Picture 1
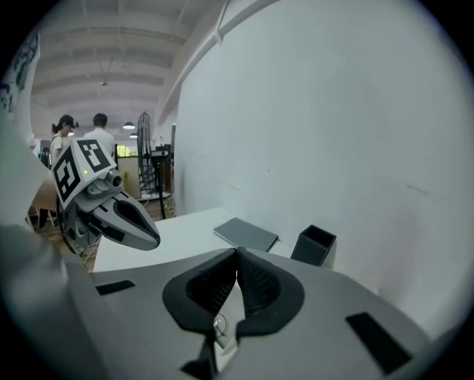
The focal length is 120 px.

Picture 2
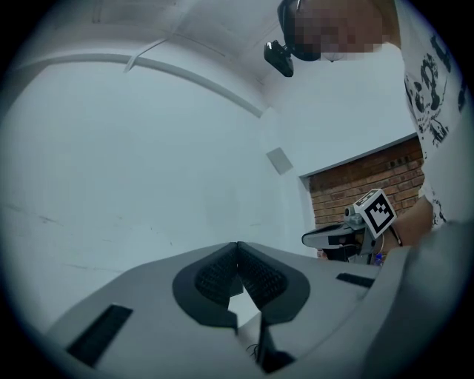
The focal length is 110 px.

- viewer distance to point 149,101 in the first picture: 3095 mm
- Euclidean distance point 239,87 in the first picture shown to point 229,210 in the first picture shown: 697 mm
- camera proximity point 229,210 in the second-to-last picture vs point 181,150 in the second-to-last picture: point 229,210 in the second-to-last picture
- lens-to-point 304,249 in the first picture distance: 285 mm
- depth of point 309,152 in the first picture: 330 mm
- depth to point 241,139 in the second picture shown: 824 mm
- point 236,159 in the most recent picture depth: 743 mm
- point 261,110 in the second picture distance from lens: 1072 mm
